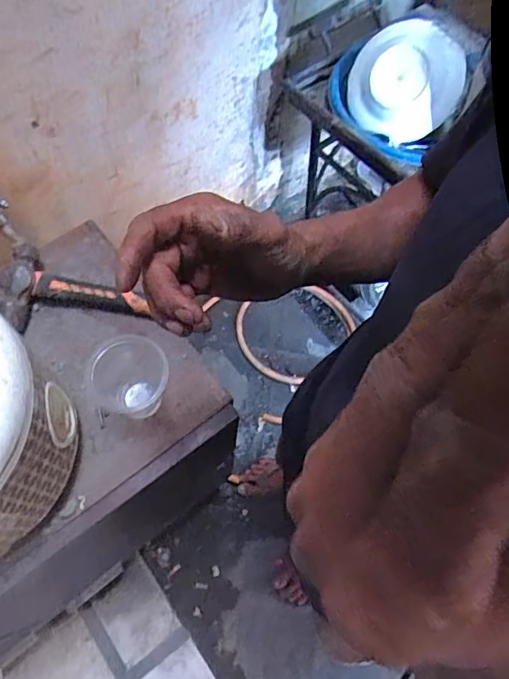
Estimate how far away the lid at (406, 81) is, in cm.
102.7
